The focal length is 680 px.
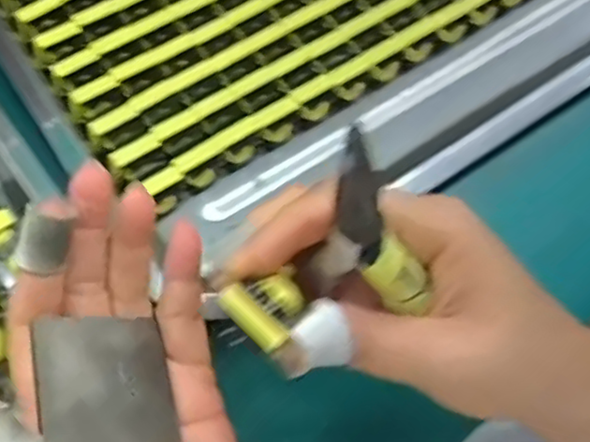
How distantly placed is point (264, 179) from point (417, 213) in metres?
0.134

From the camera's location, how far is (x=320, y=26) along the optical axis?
0.383 meters

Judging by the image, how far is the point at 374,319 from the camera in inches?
9.19

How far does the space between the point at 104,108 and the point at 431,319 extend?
195 mm

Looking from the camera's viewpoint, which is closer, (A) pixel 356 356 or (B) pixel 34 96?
(A) pixel 356 356

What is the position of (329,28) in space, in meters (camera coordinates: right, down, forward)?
(0.019, -0.110, 0.387)

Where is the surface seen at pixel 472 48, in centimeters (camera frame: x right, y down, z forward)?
(9.9, -10.0, 40.4)

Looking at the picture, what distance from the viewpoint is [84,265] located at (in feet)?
0.784

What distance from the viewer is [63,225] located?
21.6 centimetres

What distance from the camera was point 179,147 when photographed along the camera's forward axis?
337 millimetres

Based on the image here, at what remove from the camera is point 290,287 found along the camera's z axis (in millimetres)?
229

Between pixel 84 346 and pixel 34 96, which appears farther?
pixel 34 96

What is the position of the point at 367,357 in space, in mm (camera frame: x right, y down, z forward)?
(22, 43, 234)

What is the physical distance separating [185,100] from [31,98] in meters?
0.081

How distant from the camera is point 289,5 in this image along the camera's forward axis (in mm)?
386

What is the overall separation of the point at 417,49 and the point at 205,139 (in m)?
0.135

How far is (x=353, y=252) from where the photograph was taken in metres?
0.225

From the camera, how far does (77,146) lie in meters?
0.326

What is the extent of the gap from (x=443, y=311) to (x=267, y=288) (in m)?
0.058

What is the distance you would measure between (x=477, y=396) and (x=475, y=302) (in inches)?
1.22
